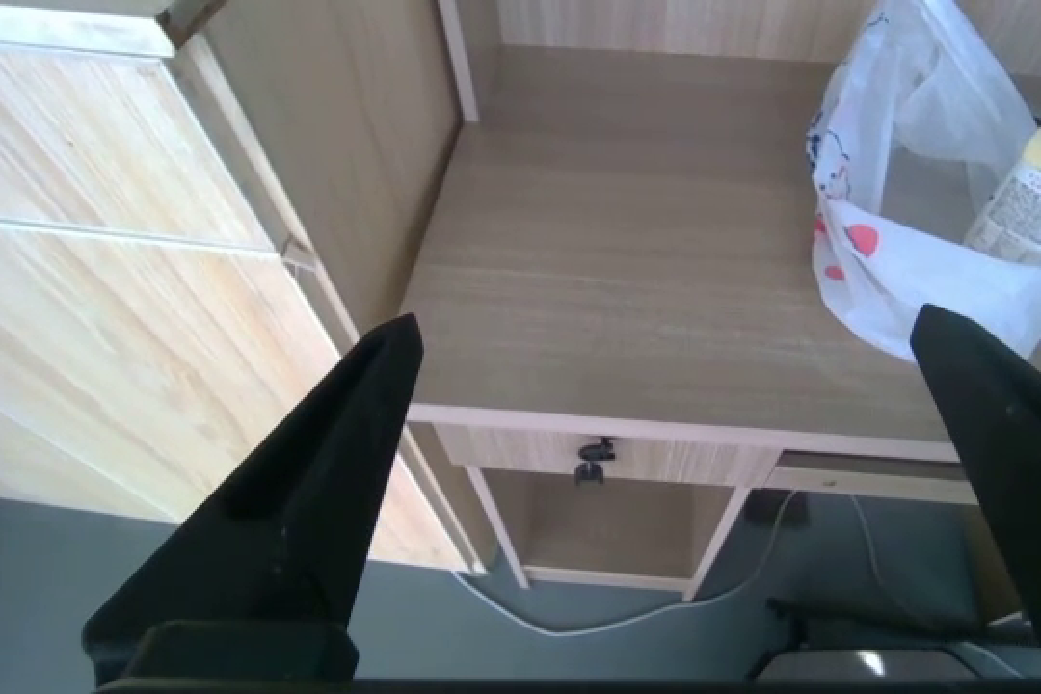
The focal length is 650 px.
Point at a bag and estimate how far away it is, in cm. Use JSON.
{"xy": [920, 133], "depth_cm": 60.3}
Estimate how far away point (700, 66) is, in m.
0.700
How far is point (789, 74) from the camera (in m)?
0.696
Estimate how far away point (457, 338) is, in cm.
49.1
